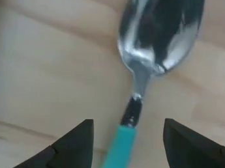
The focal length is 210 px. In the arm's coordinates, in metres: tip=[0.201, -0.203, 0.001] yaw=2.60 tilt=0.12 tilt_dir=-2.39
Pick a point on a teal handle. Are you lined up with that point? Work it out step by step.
Teal handle: pixel (115, 163)
Spot straight below the gripper: (125, 114)
Error right in the picture ≈ -0.005 m
Error up in the picture ≈ -0.031 m
Picture right, in the arm's axes = (cos(yaw), sin(yaw)) = (cos(2.60), sin(2.60)) = (-0.857, 0.516)
Picture up, in the arm's axes = (-sin(yaw), cos(yaw)) = (-0.516, -0.857)
Move = error right × picture right + error up × picture up = -0.005 × (-0.857, 0.516) + (-0.031) × (-0.516, -0.857) = (0.020, 0.024) m
New position = tip + move = (0.201, -0.203) + (0.020, 0.024) = (0.221, -0.179) m
Length of the move = √(0.020² + 0.024²) = 0.031 m
Lined up (within 0.02 m)? 0.031 ≥ 0.02, so no
